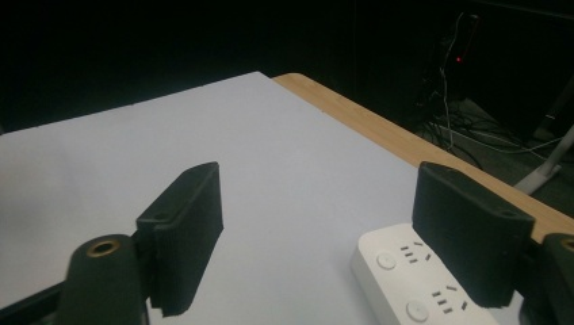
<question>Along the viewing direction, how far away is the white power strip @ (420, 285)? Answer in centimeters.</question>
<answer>roughly 22.4 centimeters</answer>
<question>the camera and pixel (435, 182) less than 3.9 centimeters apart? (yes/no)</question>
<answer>no</answer>
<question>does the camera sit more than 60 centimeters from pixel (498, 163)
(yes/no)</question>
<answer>yes</answer>
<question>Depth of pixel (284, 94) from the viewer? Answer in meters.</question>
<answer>roughly 0.535 meters</answer>
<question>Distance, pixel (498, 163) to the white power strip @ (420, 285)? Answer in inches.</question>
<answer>roughly 60.7 inches</answer>
